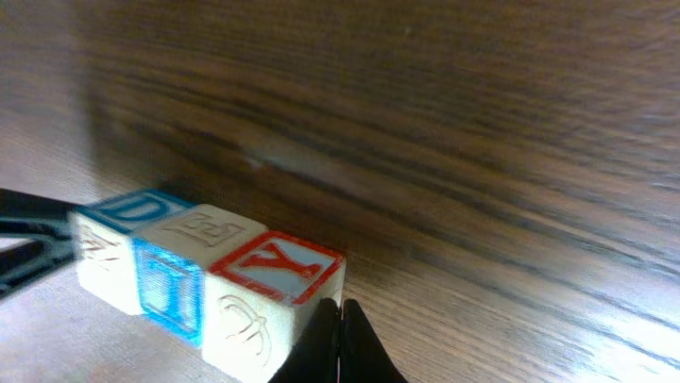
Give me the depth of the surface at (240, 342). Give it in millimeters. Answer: Somewhere near 92 millimeters.
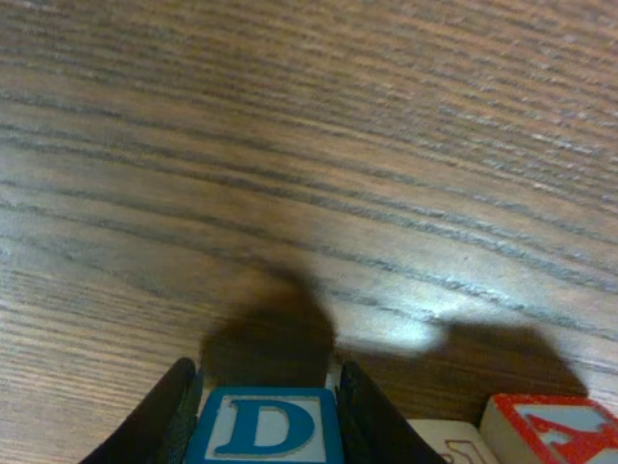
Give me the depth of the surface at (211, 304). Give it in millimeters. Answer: Somewhere near 93 millimeters.
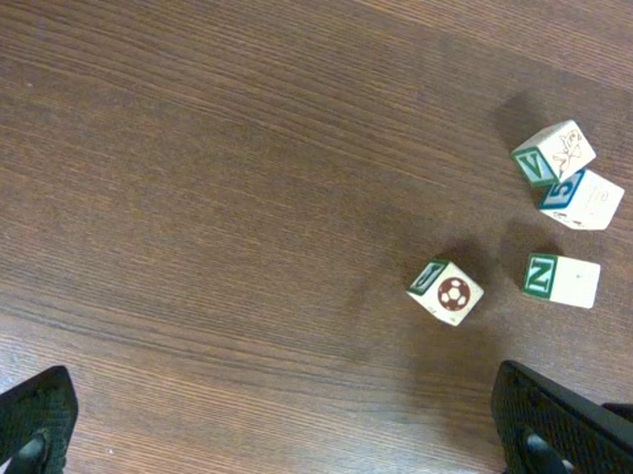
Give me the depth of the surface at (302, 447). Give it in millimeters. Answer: Somewhere near 294 millimeters.
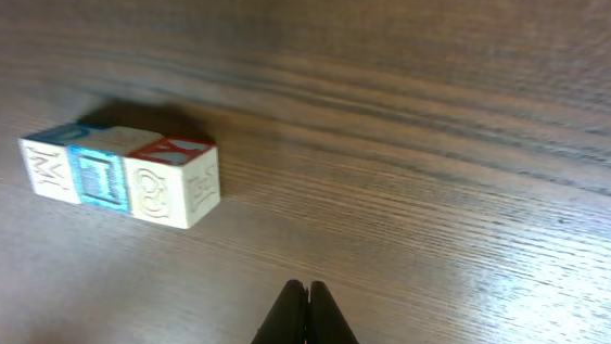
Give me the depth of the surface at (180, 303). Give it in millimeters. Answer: Somewhere near 224 millimeters.
